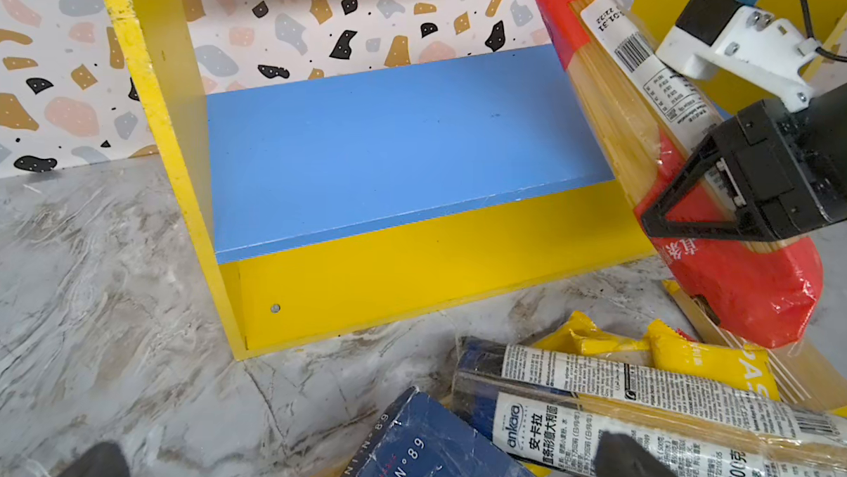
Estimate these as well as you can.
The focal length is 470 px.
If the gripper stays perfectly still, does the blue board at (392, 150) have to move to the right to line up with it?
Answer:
No
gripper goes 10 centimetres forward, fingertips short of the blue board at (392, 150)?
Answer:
Yes
